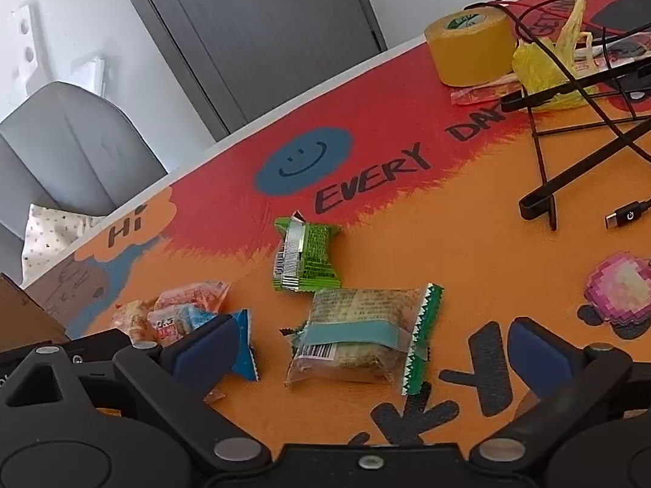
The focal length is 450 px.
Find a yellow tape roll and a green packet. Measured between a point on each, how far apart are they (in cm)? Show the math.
Yellow tape roll: pixel (470, 47), depth ≈ 36.4 cm
Green packet: pixel (307, 258), depth ≈ 27.2 cm
Offset across the image ≈ 21.1 cm
Depth offset = 36.4 − 27.2 = 9.2 cm
Distance = √(offset across the image² + depth offset²) = √(21.1² + 9.2²) = 23.0 cm
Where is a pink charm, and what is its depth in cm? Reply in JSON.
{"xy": [626, 287], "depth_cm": 20.0}
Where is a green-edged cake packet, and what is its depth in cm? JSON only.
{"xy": [361, 336], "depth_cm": 21.5}
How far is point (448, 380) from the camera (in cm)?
20.7
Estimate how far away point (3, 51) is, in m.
1.30
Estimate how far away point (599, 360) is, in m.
0.08
